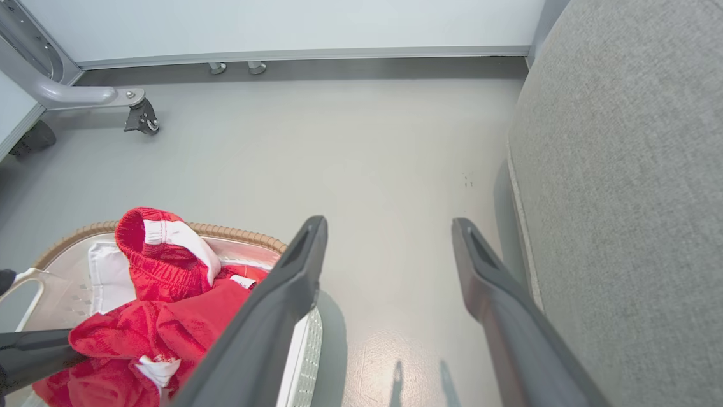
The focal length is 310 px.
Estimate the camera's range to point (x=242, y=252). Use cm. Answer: 31.7 cm
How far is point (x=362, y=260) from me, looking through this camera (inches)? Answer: 17.0 in
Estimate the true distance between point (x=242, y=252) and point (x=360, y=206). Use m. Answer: 0.204 m
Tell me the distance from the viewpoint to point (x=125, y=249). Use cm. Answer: 28.4 cm
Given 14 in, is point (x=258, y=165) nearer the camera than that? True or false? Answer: false
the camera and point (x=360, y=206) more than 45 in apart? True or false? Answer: false
